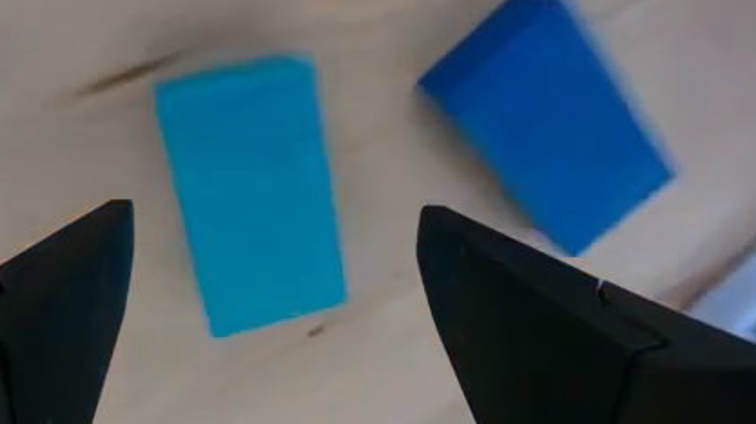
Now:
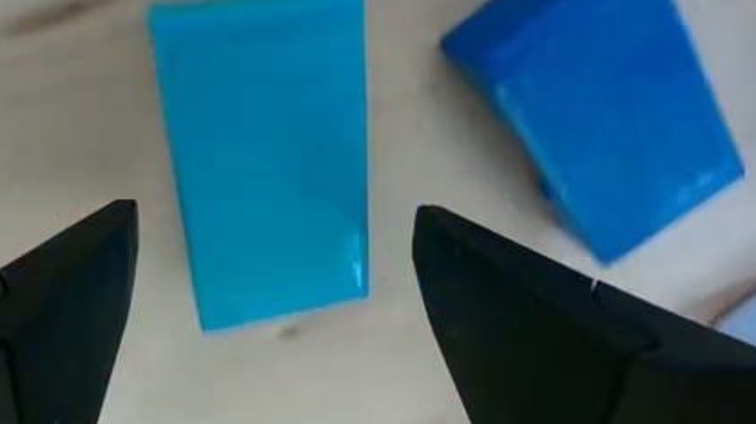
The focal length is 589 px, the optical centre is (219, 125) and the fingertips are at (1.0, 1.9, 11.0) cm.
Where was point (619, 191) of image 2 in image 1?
[569, 194]
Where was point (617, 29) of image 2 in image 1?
[550, 67]
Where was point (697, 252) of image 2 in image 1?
[656, 247]
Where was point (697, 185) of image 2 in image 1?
[632, 187]
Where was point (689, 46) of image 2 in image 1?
[612, 78]
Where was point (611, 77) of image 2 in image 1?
[551, 104]
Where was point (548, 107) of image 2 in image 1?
[503, 129]
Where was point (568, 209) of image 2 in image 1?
[530, 213]
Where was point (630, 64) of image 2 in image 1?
[564, 94]
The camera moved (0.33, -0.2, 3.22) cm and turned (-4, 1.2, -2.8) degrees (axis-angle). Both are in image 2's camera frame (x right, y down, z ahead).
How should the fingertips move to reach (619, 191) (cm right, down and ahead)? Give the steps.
Same point in image 1: (569, 194)
Lens distortion: small
With the camera's turn undone = (569, 194) rotated by (4, -1.2, 2.8) degrees = (548, 168)
Disparity in x = 548 - 619 = -71 px
Pixels from centre = 548 - 219 = 329 px
Depth = (focal length * move right - pixels from centre * move ahead) / disparity = (589 * 0.33 - 329 * 3.22) / (-71) = (194.37 - 1059.38) / (-71) = -865.01 / (-71) = 12.2 cm
Right of the camera = (x - centre x) * depth / focal length = (619 - 219) * 12.2 / 589 = 8.3 cm
Down from the camera = (y - centre y) * depth / focal length = (191 - 125) * 12.2 / 589 = 1.4 cm
From the fingertips = (right, down, depth) - fingertips = (8.3, 1.4, 12.2) - (1.0, 1.9, 11.0) = (7.3, -0.5, 1.2) cm
Between the fingers? no
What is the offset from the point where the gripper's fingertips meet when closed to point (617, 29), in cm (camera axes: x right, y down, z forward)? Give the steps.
Same point in image 1: (550, 67)
Lens distortion: small
With the camera's turn undone = (550, 67) rotated by (4, -1.2, 2.8) degrees = (540, 42)
Disparity in x = 540 - 617 = -77 px
Pixels from centre = 540 - 219 = 321 px
Depth = (focal length * move right - pixels from centre * move ahead) / disparity = (589 * 0.33 - 321 * 3.22) / (-77) = (194.37 - 1033.62) / (-77) = -839.25 / (-77) = 10.9 cm
Right of the camera = (x - centre x) * depth / focal length = (617 - 219) * 10.9 / 589 = 7.4 cm
Down from the camera = (y - centre y) * depth / focal length = (29 - 125) * 10.9 / 589 = -1.8 cm
From the fingertips = (right, down, depth) - fingertips = (7.4, -1.8, 10.9) - (1.0, 1.9, 11.0) = (6.4, -3.7, -0.1) cm
Between the fingers? no
